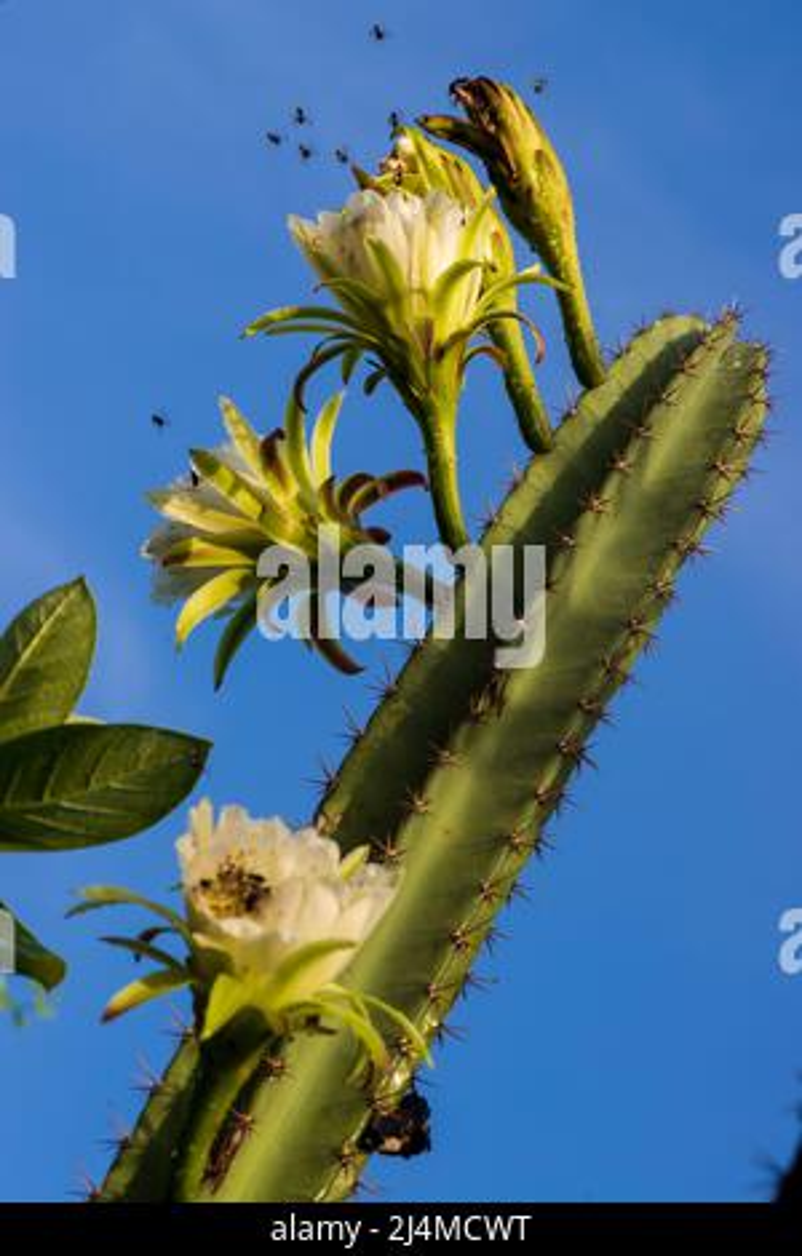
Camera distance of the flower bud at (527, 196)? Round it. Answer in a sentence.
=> Along the camera's viewing axis, the flower bud at (527, 196) is 121 centimetres out.
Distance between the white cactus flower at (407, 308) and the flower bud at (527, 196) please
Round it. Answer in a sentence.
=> A straight line from the white cactus flower at (407, 308) to the flower bud at (527, 196) would be 11 centimetres long.
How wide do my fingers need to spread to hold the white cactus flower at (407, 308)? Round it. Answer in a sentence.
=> To grasp the white cactus flower at (407, 308), the gripper must open about 12 centimetres.
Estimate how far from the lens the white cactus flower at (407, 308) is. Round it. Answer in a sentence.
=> The white cactus flower at (407, 308) is at a depth of 112 centimetres.
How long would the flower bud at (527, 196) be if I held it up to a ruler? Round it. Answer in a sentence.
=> The longest measurement of the flower bud at (527, 196) is around 14 centimetres.
